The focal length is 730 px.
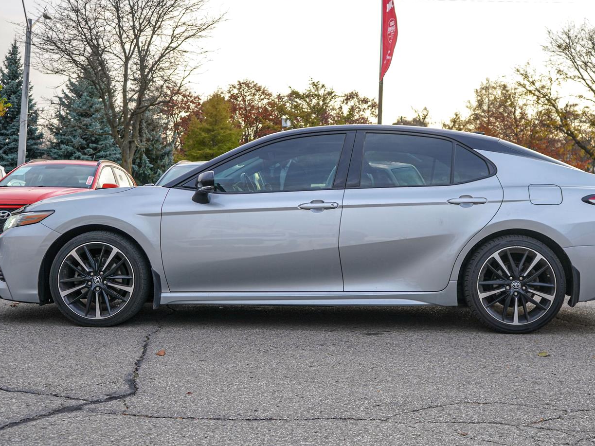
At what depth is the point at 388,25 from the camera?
18627 mm

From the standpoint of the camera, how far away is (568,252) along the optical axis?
5.40m

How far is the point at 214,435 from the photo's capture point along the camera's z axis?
132 inches

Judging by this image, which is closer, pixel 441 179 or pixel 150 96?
pixel 441 179

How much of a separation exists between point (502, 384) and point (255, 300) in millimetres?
2087

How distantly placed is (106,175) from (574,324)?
8.44 metres

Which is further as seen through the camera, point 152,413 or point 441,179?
point 441,179

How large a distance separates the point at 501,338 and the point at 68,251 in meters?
3.38

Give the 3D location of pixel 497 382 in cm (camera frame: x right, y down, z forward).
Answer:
(117, 93, 422)

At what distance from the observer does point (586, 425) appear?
11.4ft

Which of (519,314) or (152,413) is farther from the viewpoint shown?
(519,314)

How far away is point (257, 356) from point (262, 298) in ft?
2.49

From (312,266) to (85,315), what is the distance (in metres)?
1.81

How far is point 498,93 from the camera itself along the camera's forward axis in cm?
5287

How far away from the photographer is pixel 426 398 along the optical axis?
3.92 metres

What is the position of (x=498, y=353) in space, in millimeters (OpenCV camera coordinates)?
(1374, 890, 4940)

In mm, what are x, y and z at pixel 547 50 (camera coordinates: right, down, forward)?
(14055, -9708, 40103)

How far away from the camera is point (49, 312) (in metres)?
6.51

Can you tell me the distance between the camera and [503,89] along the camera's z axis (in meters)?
45.0

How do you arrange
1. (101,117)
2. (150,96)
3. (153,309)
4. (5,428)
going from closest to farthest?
(5,428), (153,309), (150,96), (101,117)

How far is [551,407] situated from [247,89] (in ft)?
197

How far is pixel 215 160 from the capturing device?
19.1ft

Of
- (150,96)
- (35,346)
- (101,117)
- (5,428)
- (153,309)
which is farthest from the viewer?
(101,117)
